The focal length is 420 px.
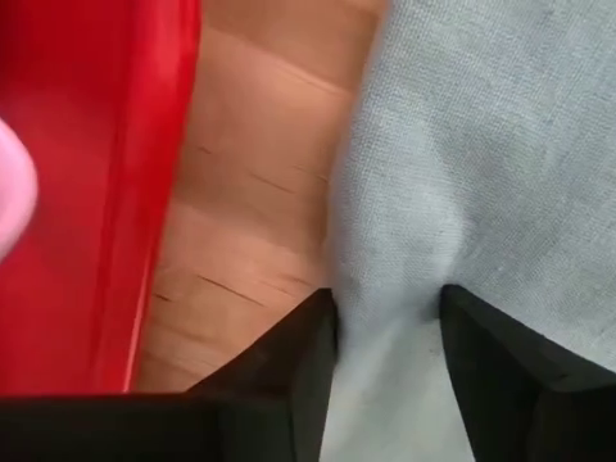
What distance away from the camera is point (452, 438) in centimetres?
11.4

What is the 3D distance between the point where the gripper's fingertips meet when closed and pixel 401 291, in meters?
0.013

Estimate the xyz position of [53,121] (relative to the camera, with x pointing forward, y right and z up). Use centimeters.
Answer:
(9.0, -5.1, 2.2)

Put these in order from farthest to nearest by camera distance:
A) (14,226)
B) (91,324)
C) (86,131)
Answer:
(91,324)
(86,131)
(14,226)

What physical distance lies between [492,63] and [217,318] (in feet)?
0.281

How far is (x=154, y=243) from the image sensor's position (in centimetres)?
9.7

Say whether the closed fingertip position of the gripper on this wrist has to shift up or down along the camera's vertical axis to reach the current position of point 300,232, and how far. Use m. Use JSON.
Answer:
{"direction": "up", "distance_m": 0.018}

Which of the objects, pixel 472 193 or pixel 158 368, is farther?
pixel 158 368

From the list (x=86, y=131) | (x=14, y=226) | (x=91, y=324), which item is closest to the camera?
(x=14, y=226)

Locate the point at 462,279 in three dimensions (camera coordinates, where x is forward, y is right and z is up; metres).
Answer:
(0.096, 0.037, -0.011)

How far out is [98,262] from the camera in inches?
4.12

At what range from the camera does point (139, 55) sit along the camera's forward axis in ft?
0.258

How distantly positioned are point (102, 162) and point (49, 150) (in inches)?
0.46

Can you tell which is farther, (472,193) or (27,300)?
(27,300)

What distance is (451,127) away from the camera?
8.1cm

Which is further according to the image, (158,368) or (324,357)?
(158,368)

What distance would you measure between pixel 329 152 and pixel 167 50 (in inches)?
1.37

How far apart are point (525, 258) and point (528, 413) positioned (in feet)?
0.134

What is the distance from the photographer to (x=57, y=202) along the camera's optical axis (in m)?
0.099

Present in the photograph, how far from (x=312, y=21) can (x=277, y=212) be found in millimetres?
38

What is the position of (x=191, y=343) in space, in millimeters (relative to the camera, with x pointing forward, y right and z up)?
(115, -31, -30)

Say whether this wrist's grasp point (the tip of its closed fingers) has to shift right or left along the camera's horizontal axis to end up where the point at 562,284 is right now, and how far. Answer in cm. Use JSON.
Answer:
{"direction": "right", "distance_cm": 3.8}

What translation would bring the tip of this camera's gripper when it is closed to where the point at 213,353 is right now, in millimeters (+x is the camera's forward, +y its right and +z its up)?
(8, -46, -14)

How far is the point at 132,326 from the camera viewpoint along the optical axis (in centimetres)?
10.8

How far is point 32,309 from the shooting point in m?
0.117

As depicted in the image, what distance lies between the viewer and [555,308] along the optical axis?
94mm
